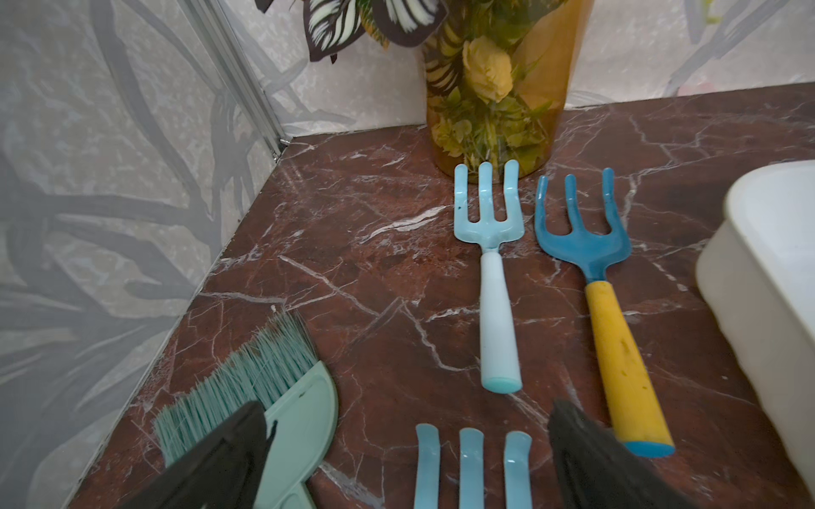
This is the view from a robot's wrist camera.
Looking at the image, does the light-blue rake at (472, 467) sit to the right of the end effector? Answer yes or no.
yes
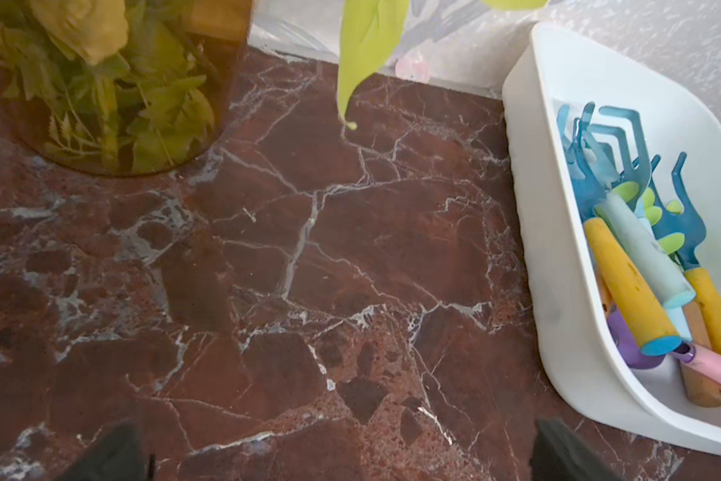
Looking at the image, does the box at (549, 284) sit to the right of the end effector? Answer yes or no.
yes
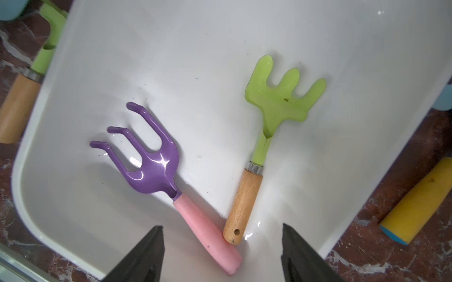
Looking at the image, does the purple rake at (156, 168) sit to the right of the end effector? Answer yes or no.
no
